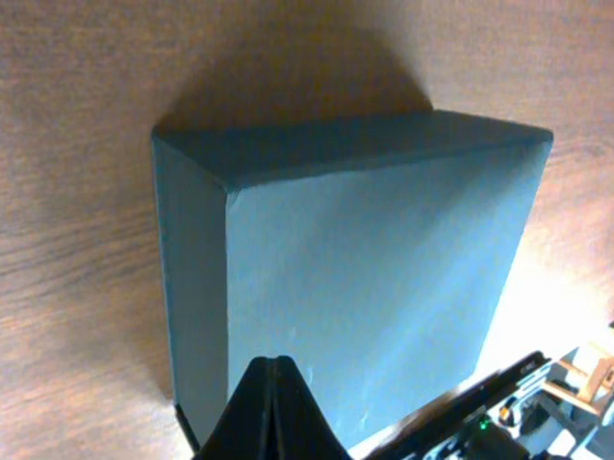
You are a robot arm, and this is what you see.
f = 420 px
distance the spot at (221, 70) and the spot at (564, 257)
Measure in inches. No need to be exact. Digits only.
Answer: 21
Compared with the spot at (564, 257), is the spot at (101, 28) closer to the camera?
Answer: yes
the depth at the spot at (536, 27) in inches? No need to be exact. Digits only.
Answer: 13
